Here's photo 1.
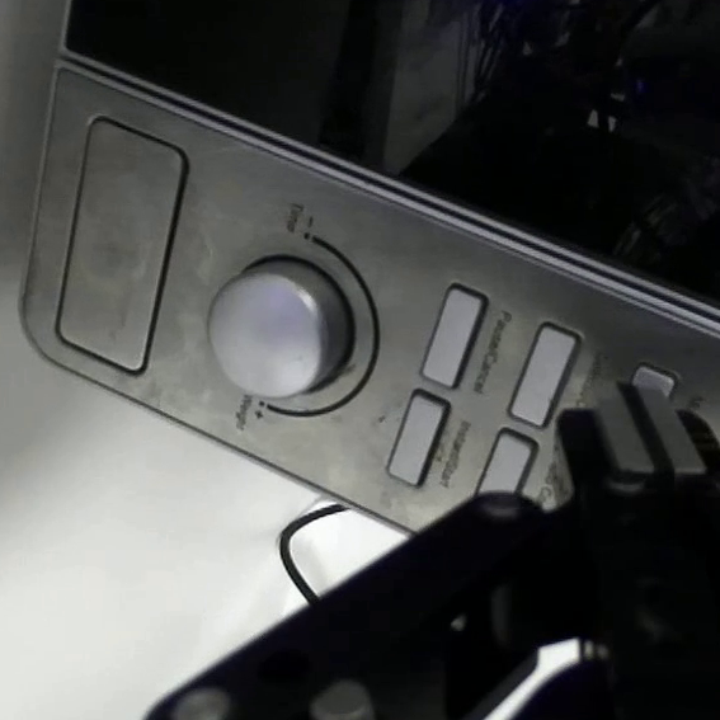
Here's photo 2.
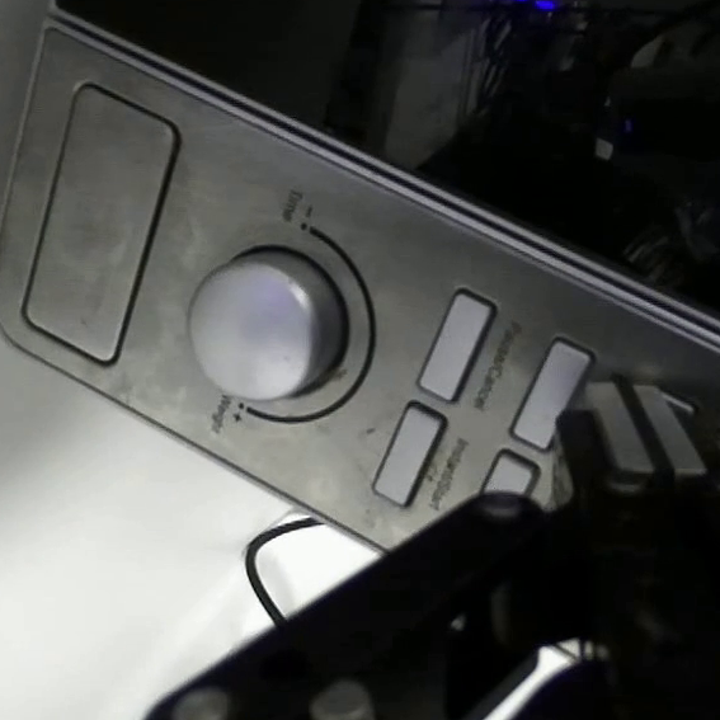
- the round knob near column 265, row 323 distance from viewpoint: 0.190 m.
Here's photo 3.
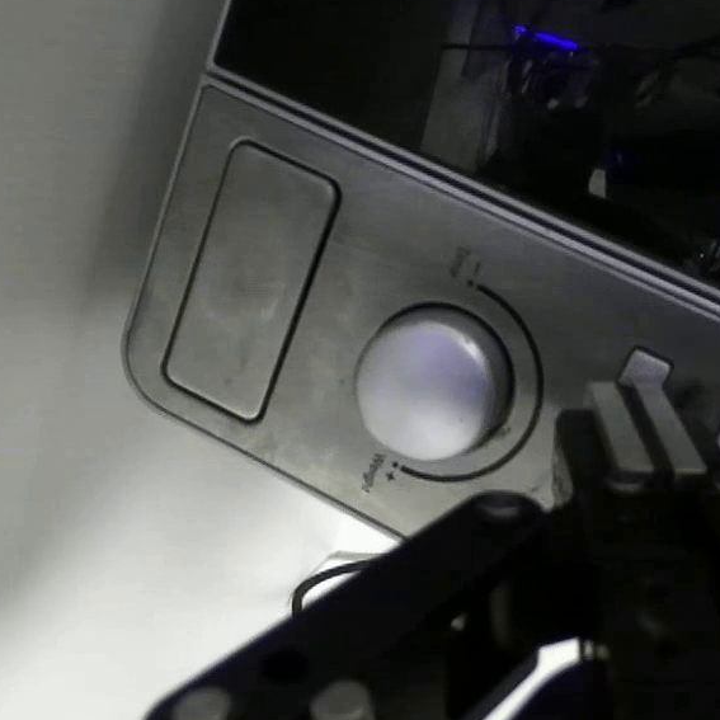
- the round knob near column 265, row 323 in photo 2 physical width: 0.033 m.
